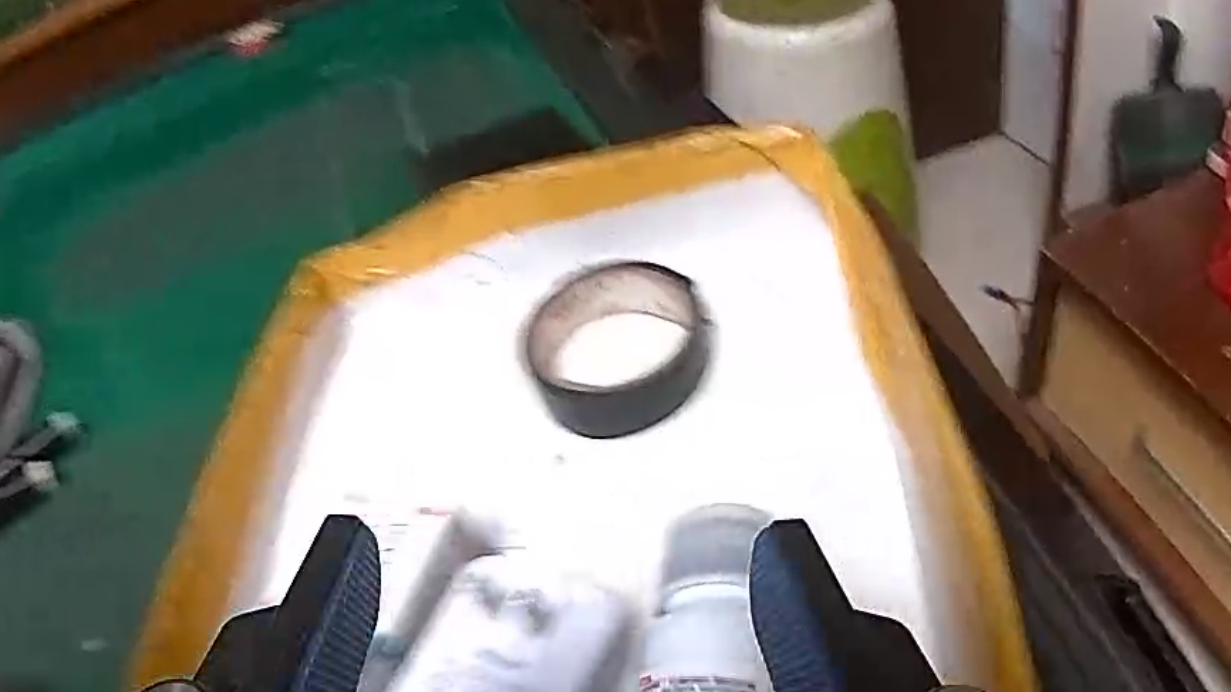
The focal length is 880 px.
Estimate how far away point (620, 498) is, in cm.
23.4
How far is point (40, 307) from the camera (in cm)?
41.7
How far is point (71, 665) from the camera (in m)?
0.237
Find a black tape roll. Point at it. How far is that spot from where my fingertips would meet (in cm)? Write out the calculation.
Where the fingertips would meet: at (568, 570), depth ≈ 12.9 cm
Black tape roll: at (599, 409), depth ≈ 24.3 cm
Ahead = object depth - fingertip depth = 24.3 - 12.9 = 11.4 cm
Right of the fingertips ≈ 0.9 cm
Down from the fingertips ≈ -1.4 cm
Distance = √(ahead² + right² + down²) = √(11.4² + 0.9² + (-1.4)²) = 11.5 cm
